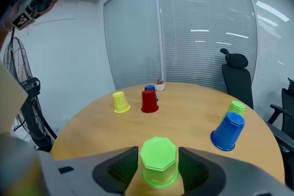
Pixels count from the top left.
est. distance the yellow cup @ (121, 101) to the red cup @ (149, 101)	0.12 metres
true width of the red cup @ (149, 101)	0.05 metres
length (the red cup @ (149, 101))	0.09 metres
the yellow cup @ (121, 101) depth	0.32 metres
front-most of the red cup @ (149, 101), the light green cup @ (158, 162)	the light green cup
